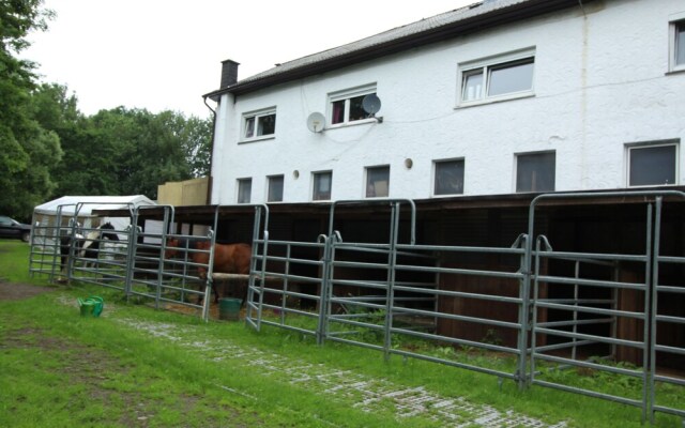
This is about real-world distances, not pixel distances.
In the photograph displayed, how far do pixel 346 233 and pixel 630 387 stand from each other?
895cm

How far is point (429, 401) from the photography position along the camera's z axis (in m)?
5.55

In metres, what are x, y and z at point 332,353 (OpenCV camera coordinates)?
(-0.14, 1.96, 7.57)

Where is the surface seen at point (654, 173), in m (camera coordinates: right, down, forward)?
(5.81, -0.75, 10.06)

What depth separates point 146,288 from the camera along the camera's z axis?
14.0m

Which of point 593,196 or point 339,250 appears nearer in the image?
point 593,196

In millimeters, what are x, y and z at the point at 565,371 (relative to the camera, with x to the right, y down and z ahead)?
(2786, 1971, 6750)

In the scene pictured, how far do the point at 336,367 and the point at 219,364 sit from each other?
1463 millimetres

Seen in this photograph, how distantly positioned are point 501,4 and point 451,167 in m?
4.65

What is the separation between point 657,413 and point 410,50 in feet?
36.1

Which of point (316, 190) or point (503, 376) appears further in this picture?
point (316, 190)

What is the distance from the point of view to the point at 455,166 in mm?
13023

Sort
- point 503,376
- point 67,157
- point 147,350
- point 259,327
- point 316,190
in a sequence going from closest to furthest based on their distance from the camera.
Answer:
point 503,376 < point 147,350 < point 259,327 < point 316,190 < point 67,157

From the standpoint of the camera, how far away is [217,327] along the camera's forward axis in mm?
9477

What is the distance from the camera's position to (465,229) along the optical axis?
11.5m

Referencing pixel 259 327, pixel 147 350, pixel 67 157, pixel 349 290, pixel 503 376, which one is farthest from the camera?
pixel 67 157

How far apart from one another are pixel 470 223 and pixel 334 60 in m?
7.03

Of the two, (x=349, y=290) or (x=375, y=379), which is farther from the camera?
(x=349, y=290)

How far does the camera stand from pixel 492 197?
815cm

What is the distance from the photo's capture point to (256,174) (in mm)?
18016

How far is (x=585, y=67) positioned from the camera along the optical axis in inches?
431

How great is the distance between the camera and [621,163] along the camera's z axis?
10211 millimetres

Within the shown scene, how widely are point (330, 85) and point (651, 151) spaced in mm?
9124
